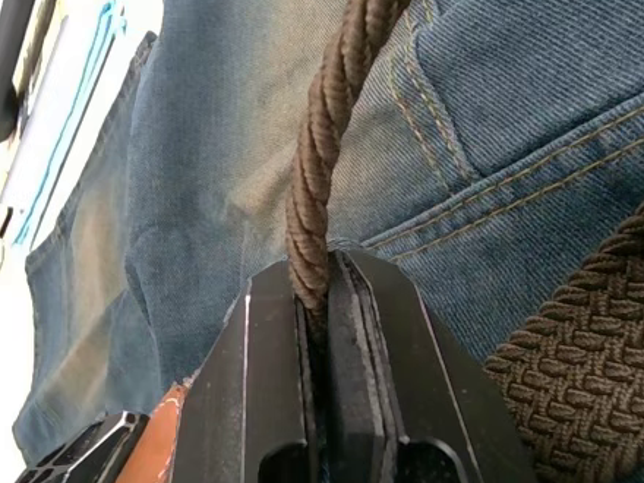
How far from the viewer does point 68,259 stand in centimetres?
45.9

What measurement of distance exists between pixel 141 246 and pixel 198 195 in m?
0.05

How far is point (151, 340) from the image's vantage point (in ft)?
0.93

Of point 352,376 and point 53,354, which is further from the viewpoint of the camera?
point 53,354

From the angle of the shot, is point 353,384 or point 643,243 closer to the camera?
point 353,384

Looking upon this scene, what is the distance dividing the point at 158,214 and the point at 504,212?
0.19 metres

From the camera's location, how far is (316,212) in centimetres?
7.5

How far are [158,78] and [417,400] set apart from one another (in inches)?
11.57

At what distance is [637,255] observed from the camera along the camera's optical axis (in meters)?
0.10

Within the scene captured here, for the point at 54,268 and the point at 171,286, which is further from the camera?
the point at 54,268

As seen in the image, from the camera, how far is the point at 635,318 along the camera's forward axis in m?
0.10

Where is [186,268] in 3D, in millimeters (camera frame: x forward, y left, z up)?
(255, 61, -12)

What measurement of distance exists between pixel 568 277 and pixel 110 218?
0.34 m

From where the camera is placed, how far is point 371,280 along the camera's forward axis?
0.261 ft

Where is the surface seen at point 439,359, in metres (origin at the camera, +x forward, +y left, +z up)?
(0.067, -0.014, -0.014)

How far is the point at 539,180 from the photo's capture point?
0.420 ft

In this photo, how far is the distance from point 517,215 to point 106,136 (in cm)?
37.3

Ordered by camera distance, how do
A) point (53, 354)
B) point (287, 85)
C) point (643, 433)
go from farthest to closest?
point (53, 354), point (287, 85), point (643, 433)

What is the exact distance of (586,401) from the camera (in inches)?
3.99

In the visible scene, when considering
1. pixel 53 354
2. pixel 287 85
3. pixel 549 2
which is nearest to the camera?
pixel 549 2

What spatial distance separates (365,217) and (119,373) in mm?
209

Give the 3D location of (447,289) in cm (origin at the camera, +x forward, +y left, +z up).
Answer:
(14.5, -3.1, -1.2)

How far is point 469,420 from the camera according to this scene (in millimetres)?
61
